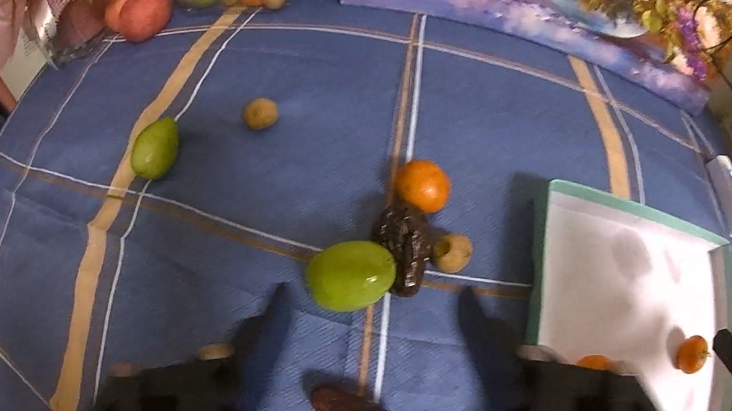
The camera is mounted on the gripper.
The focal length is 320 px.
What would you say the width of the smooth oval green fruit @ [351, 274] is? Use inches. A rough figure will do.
2 inches.
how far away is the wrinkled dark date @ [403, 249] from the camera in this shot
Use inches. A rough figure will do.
7 inches.
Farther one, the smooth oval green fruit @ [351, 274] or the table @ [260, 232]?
The table.
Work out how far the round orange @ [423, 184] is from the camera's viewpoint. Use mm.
199 millimetres.
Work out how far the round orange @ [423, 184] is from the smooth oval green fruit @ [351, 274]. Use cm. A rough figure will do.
7 centimetres.
